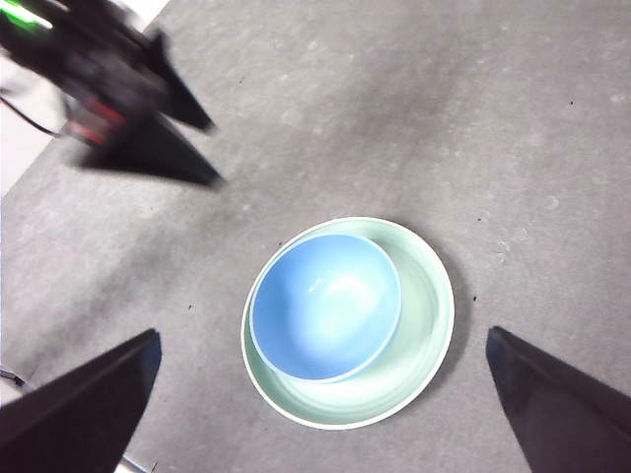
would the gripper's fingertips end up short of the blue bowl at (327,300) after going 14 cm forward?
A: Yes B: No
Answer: A: Yes
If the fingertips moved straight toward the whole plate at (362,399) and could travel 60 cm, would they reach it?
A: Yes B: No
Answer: A: Yes
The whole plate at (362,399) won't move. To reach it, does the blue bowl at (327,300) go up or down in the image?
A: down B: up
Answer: A: down
